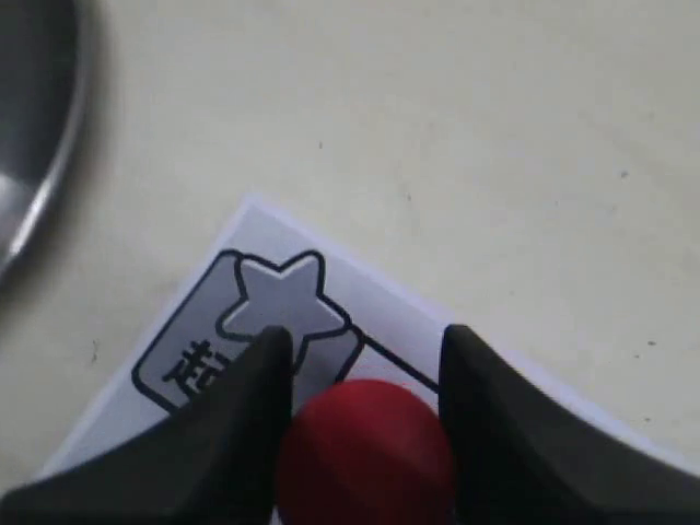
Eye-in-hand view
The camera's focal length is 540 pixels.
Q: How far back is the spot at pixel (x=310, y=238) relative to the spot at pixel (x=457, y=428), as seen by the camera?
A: 69 millimeters.
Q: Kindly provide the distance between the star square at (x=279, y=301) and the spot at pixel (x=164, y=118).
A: 76 millimeters.
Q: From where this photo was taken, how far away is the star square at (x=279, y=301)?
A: 167 millimeters.
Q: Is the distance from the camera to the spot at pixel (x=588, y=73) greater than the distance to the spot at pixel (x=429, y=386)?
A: Yes.
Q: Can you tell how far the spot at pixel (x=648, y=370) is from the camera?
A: 161 millimeters.
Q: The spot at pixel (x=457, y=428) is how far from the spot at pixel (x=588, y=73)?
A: 142 millimeters.
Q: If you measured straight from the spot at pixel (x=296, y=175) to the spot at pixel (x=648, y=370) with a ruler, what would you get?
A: 123 millimeters.
